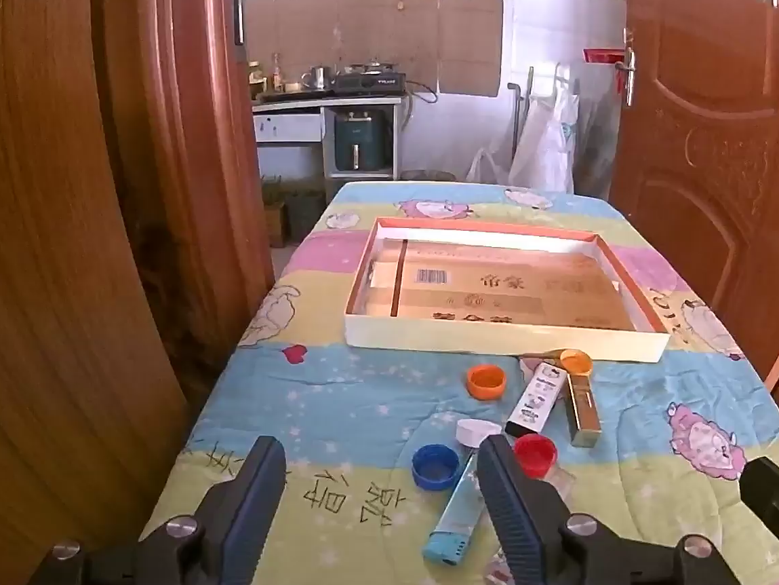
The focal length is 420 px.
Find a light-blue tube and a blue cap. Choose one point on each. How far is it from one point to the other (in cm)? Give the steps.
Light-blue tube: pixel (457, 509), depth ≈ 22.5 cm
Blue cap: pixel (435, 467), depth ≈ 25.8 cm
Difference in the image plane ≈ 1.9 cm
Depth difference = 25.8 - 22.5 = 3.3 cm
Total distance = √(difference in the image plane² + depth difference²) = √(1.9² + 3.3²) = 3.8 cm
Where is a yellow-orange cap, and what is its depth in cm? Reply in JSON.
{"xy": [576, 363], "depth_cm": 32.6}
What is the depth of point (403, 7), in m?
1.68
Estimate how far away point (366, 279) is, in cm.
43.9
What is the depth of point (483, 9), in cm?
164.4
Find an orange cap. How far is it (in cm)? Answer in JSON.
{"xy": [485, 383], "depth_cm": 32.3}
